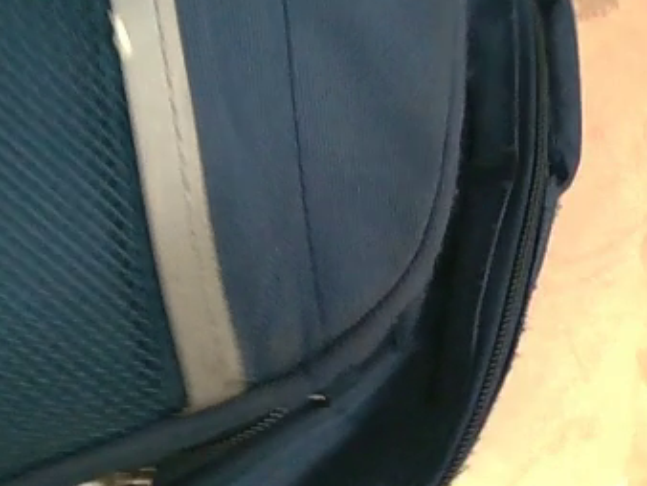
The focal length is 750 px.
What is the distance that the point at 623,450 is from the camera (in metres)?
0.245

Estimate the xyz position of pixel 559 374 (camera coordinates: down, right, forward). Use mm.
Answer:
(45, 80, 247)

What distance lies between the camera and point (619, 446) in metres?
0.245

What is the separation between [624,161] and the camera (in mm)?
290

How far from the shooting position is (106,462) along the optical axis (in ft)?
0.326

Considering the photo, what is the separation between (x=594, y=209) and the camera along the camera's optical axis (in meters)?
0.276

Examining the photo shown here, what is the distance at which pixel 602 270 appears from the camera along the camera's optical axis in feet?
0.879

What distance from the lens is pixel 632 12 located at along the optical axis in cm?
32.3

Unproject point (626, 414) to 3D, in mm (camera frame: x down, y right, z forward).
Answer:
(60, 106, 251)

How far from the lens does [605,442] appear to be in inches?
9.60

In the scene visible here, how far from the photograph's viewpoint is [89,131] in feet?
0.312
